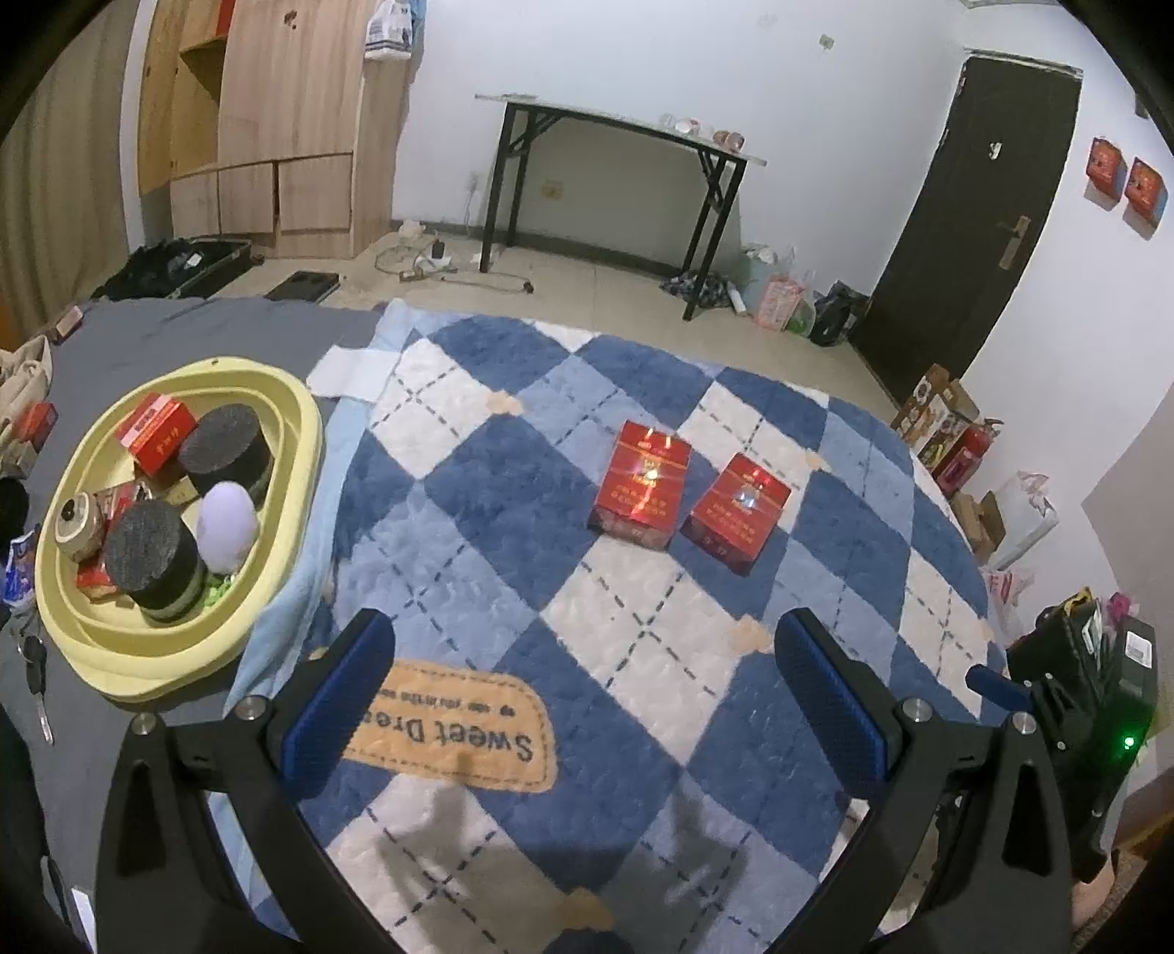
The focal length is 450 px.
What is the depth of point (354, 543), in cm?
23.8
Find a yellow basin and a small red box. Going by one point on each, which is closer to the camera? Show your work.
Yellow basin: pixel (213, 634), depth ≈ 16.3 cm
Small red box: pixel (642, 488), depth ≈ 29.1 cm
Depths: 16.3 < 29.1
Closer to the camera: yellow basin
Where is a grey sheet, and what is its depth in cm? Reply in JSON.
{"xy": [283, 332], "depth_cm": 35.2}
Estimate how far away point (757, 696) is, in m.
0.238
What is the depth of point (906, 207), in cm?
141.4
